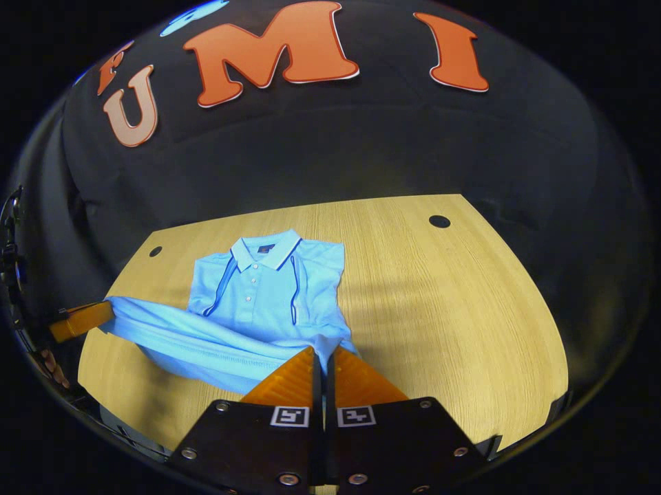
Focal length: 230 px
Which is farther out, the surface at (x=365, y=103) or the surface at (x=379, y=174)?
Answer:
the surface at (x=379, y=174)
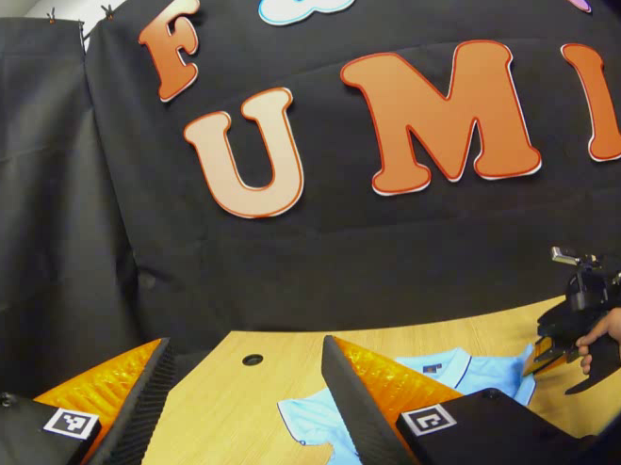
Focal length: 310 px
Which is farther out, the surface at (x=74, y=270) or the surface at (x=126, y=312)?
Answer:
the surface at (x=126, y=312)
